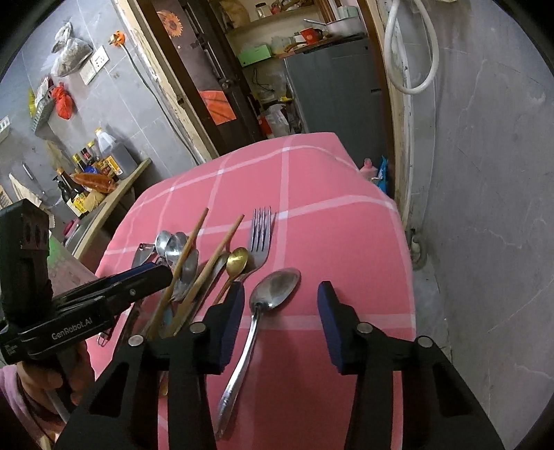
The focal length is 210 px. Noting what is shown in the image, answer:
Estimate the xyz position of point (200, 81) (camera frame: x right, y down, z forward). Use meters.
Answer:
(-0.529, -1.036, 1.116)

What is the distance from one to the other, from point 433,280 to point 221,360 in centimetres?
99.8

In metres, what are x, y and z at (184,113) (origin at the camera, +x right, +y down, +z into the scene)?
(-0.319, -0.408, 0.596)

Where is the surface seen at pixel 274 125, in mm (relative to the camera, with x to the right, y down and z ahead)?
(-25, -783, 1411)

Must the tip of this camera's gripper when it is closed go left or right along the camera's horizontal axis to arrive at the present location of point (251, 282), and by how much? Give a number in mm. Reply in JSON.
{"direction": "left", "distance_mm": 22}

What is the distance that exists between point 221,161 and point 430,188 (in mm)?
801

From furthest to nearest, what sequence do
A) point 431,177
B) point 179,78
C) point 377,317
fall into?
1. point 431,177
2. point 179,78
3. point 377,317

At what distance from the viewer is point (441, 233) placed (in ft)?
2.16

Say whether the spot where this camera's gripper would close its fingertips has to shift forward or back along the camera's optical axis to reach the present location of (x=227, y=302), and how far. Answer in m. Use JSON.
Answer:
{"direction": "back", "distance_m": 0.029}

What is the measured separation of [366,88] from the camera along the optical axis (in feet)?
2.51

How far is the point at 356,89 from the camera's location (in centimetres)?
77.5

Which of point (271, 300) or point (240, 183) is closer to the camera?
point (271, 300)

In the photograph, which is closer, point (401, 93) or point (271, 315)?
point (271, 315)

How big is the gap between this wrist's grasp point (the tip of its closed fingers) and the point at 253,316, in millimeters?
24

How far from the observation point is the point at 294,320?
124mm

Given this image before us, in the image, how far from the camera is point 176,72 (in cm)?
51.8

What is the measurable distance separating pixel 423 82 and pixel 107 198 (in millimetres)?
1109

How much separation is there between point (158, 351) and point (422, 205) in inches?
39.24

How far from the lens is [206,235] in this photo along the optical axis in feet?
0.75

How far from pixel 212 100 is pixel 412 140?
4.184ft

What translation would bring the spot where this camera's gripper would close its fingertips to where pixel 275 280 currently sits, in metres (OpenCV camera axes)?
(-0.003, -0.004, 0.015)

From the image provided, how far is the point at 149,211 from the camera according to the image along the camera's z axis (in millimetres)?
326

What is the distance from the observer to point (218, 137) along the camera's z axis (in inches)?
30.62

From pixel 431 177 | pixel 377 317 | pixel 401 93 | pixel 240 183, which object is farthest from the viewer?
pixel 431 177

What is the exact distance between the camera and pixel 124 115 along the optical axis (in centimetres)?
55.5

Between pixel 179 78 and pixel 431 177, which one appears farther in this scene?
pixel 431 177

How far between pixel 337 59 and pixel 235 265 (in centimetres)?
97.5
